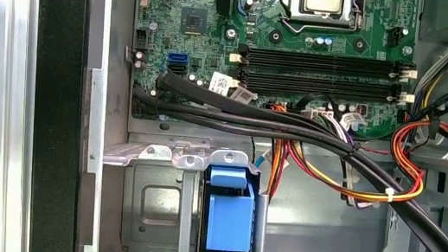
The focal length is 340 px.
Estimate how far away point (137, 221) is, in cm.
31.4
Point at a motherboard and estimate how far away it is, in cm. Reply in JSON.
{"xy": [291, 13], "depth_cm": 29.1}
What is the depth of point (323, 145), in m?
0.243
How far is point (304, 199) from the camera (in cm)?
32.3
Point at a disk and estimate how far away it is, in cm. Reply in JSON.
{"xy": [229, 216], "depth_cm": 16.1}
